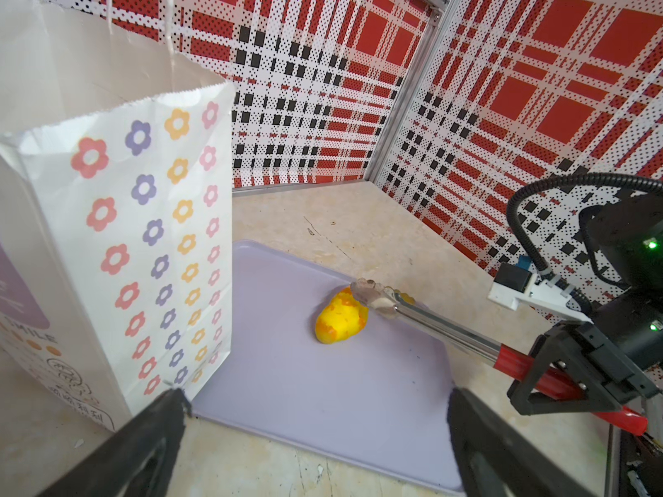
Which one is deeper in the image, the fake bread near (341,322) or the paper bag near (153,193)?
fake bread
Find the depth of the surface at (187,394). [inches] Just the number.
10.3
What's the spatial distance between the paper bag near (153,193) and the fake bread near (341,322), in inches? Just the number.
12.0
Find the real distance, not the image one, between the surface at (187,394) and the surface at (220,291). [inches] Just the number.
4.2
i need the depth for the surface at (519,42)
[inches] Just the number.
25.2
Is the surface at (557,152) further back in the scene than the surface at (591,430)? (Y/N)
Y
